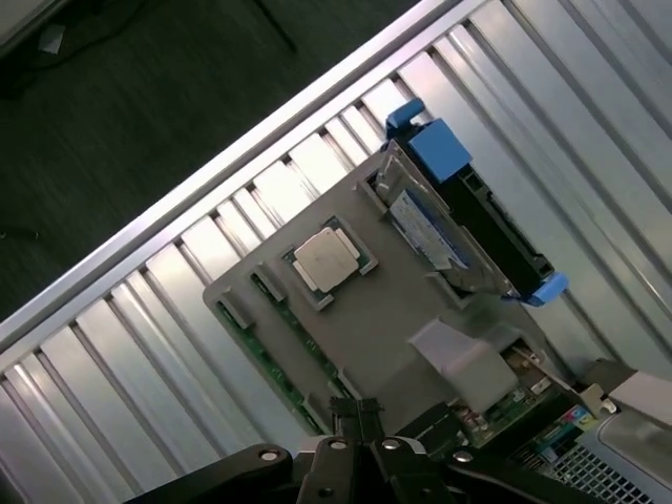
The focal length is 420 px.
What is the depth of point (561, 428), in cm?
31.8
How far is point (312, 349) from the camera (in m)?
0.336
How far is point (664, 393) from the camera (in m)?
0.262
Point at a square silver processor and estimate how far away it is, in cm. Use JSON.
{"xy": [327, 259], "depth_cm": 33.7}
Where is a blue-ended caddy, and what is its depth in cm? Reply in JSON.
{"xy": [473, 200], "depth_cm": 20.3}
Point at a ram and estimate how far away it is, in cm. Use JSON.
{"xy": [276, 363], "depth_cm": 34.6}
